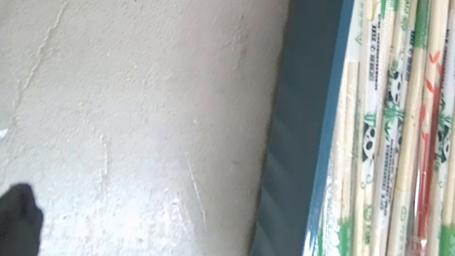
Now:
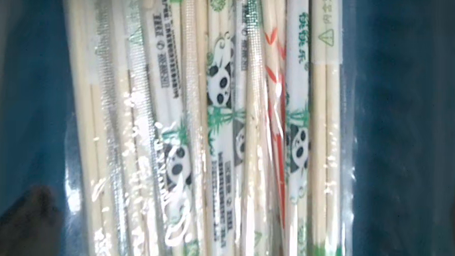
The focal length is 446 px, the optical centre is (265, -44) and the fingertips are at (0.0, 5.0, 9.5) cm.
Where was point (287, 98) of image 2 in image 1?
[443, 105]
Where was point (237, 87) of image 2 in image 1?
[402, 92]
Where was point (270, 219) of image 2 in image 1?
[416, 199]
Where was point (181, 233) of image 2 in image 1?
[365, 197]
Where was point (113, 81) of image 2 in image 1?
[346, 68]
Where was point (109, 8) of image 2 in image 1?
[352, 13]
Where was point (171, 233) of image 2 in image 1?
[360, 195]
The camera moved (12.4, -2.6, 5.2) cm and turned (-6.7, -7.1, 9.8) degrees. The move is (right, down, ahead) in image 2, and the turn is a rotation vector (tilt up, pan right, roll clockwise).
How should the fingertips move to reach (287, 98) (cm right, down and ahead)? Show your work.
Same point in image 1: (443, 105)
Lens distortion: small
Corrected for the turn = (443, 105) rotated by (6.7, 7.1, -9.8) degrees = (524, 19)
Shift in x = 524 − 287 = 237 px
Pixels from centre = 524 − 265 = 259 px
Depth = (focal length × move right − pixels from centre × move ahead) / shift = (446 × 12.4 − 259 × 5.2) / 237 = (5530.4 − 1346.8) / 237 = 4183.6 / 237 = 17.7 cm
Right of the camera ≈ 0.9 cm
Down from the camera ≈ 5.2 cm
Offset = (right, down, depth) − fingertips = (0.9, 5.2, 17.7) − (0.0, 5.0, 9.5) = (0.9, 0.2, 8.2) cm
Between the fingers? no
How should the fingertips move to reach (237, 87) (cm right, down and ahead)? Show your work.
Same point in image 1: (402, 92)
Lens distortion: small
Corrected for the turn = (402, 92) rotated by (6.7, 7.1, -9.8) degrees = (478, 12)
Shift in x = 478 − 237 = 241 px
Pixels from centre = 478 − 265 = 213 px
Depth = (focal length × move right − pixels from centre × move ahead) / shift = (446 × 12.4 − 213 × 5.2) / 241 = (5530.4 − 1107.6) / 241 = 4422.8 / 241 = 18.4 cm
Right of the camera ≈ -1.1 cm
Down from the camera ≈ 5.0 cm
Offset = (right, down, depth) − fingertips = (-1.1, 5.0, 18.4) − (0.0, 5.0, 9.5) = (-1.1, 0.0, 8.9) cm
Between the fingers? no
